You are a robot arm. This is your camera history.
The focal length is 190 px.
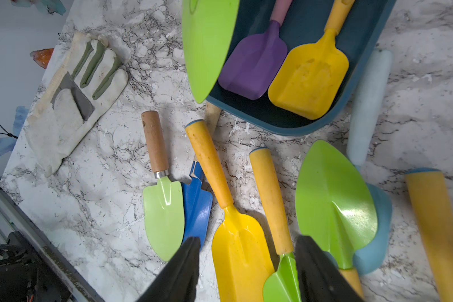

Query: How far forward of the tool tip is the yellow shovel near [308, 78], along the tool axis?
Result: About 0.163 metres
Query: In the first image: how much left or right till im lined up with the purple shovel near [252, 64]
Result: Right 0.010 metres
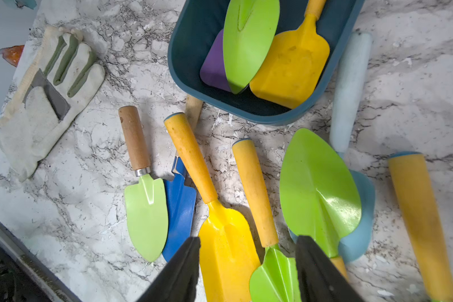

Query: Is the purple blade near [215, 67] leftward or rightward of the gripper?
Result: Left
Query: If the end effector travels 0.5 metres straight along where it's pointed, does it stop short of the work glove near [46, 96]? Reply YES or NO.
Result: NO
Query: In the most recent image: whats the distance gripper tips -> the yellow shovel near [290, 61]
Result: About 0.187 metres
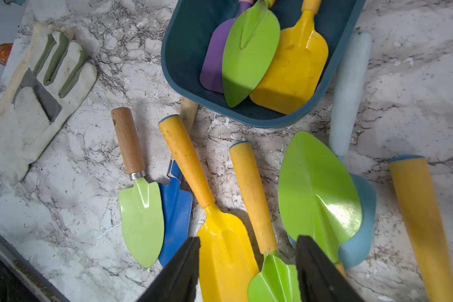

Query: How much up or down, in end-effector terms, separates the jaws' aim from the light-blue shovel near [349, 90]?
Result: Up 0.051 metres
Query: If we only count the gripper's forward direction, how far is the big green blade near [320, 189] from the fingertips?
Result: About 0.078 metres
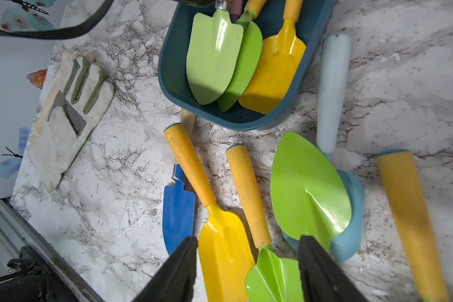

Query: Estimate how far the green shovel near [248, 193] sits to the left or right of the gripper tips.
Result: Right 0.005 metres
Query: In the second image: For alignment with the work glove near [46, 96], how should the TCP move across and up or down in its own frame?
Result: Left 0.349 metres / up 0.006 metres
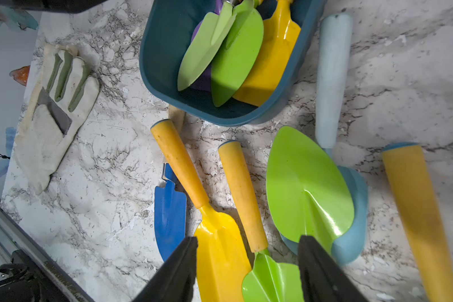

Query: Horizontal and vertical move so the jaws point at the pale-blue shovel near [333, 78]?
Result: Right 0.072 metres / up 0.062 metres
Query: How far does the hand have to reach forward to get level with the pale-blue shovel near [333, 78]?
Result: About 0.098 metres
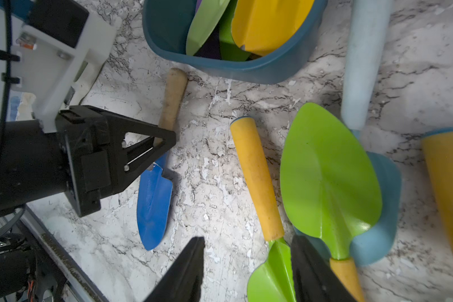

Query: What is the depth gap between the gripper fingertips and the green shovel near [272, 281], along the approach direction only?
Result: About 0.022 metres
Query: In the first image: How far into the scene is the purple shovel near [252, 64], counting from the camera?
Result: About 0.246 metres
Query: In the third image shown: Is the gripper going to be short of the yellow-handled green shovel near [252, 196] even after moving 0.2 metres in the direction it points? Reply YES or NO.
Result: NO
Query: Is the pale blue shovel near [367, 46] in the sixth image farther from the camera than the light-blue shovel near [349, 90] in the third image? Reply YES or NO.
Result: NO
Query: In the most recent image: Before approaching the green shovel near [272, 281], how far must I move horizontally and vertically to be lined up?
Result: Right 0.022 metres / down 0.065 metres
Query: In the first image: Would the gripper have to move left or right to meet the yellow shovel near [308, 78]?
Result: Right
